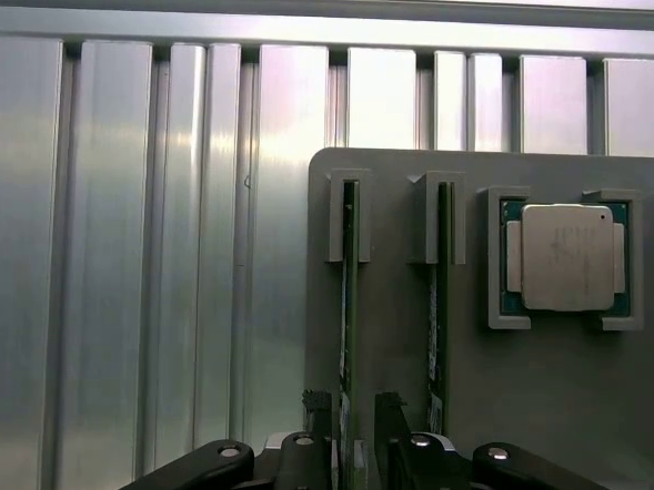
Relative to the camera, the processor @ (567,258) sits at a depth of 17.3 centimeters.
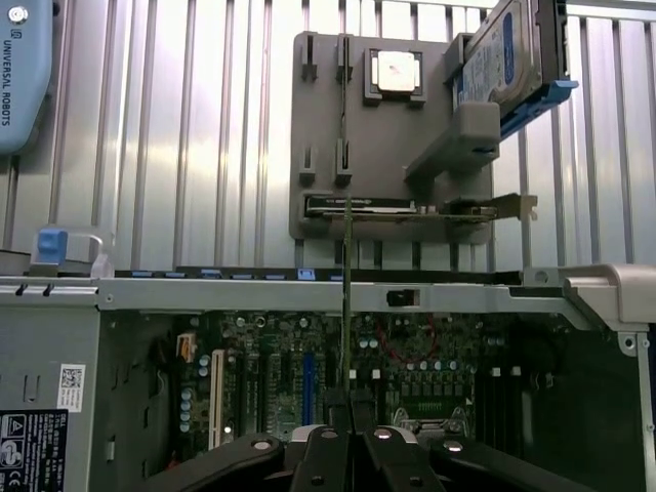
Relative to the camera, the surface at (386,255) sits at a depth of 41.1 centimeters.
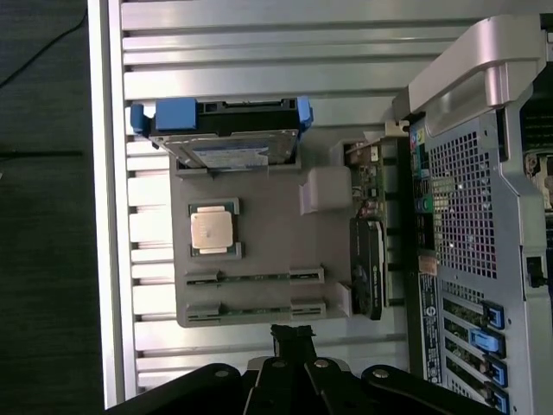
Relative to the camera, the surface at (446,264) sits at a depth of 31.2 centimeters.
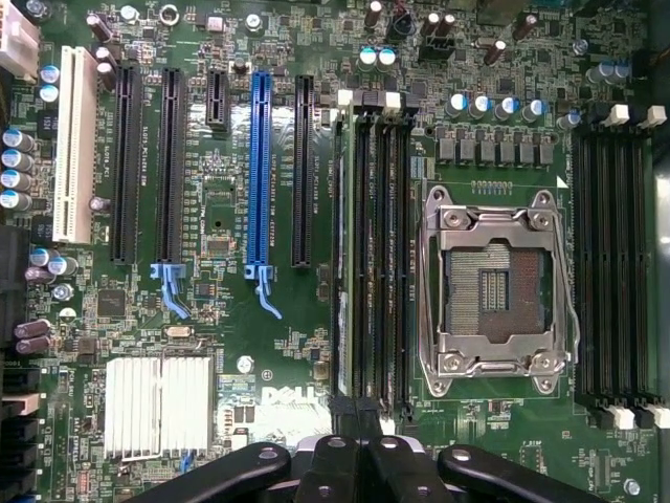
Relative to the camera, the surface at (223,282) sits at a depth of 19.4 centimeters.
